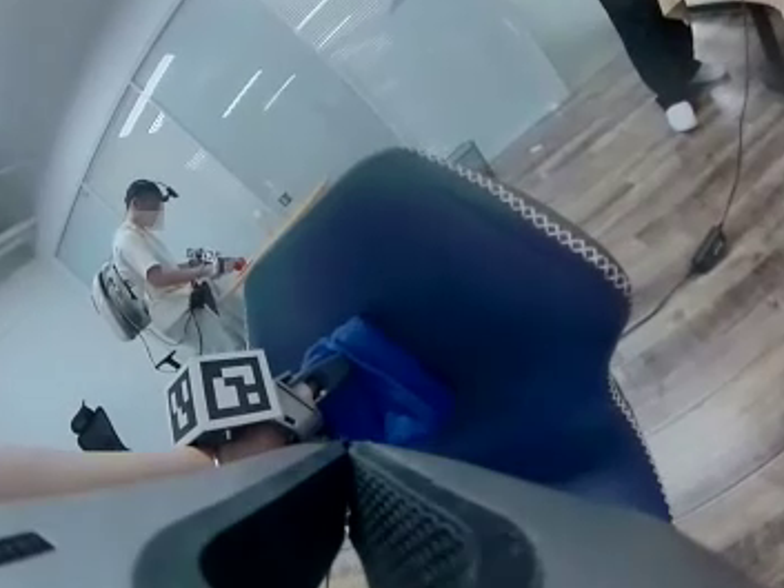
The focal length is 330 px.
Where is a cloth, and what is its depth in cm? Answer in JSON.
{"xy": [389, 400], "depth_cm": 34.8}
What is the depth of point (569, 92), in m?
1.950
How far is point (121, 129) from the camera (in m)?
2.281
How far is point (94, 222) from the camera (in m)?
2.719
